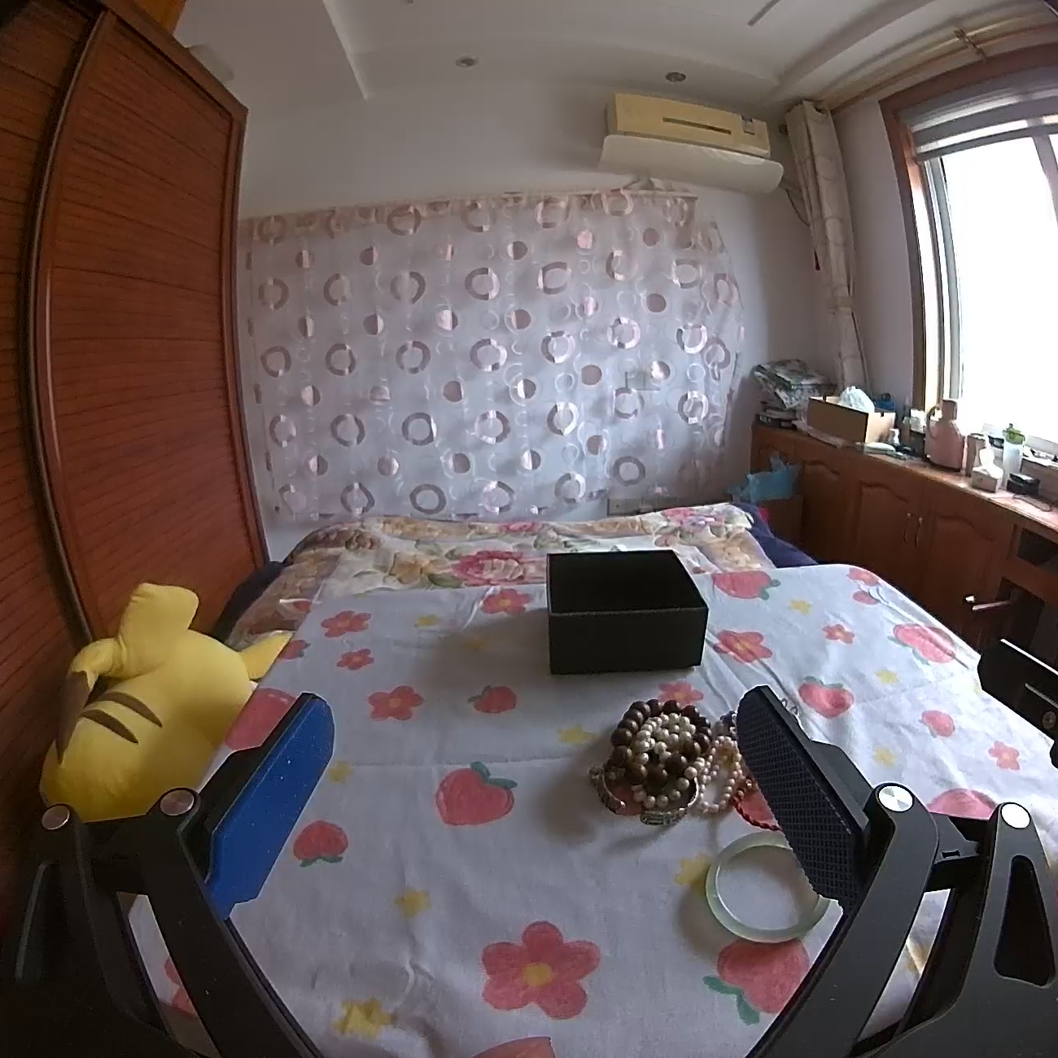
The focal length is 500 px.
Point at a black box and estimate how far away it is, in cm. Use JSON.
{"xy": [633, 592], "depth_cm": 49.3}
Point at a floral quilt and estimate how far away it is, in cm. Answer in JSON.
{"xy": [375, 553], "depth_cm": 130.2}
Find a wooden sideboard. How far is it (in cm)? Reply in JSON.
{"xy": [959, 548], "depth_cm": 108.9}
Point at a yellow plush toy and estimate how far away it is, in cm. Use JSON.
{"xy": [159, 725], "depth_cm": 45.6}
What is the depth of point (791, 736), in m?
0.083
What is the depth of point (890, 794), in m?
0.060
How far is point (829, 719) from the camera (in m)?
0.313
